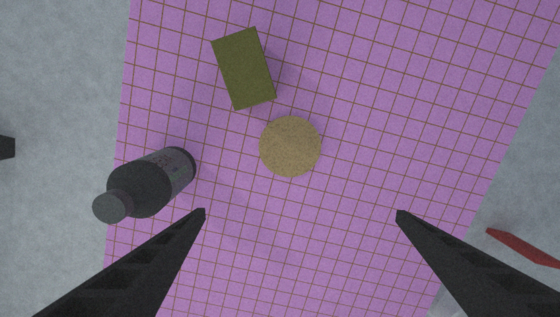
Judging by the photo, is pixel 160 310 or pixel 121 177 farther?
pixel 160 310

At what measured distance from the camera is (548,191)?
1.359 m

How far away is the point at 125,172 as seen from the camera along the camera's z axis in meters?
0.242

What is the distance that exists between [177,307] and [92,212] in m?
1.311

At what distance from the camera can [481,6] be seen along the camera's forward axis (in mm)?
309

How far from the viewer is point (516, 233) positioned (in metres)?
1.420

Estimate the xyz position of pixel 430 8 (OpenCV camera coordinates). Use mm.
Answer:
(197, -195, 309)

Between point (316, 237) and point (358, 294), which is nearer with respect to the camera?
point (316, 237)

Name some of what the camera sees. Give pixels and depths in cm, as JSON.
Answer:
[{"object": "coaster", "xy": [289, 146], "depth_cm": 34.5}, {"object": "bottle", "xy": [144, 185], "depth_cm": 24.2}, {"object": "block", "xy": [244, 69], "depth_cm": 25.1}]

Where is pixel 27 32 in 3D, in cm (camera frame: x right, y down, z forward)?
(-121.9, -60.7, 114.1)

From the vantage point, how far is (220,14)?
0.308 metres

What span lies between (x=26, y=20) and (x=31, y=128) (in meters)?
0.523

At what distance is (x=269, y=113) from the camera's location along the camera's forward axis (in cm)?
33.8

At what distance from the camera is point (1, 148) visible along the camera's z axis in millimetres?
1204

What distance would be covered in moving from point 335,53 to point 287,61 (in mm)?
66

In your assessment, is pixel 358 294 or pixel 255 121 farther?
pixel 358 294

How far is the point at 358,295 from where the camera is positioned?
412 millimetres

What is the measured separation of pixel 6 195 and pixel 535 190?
301.1 centimetres
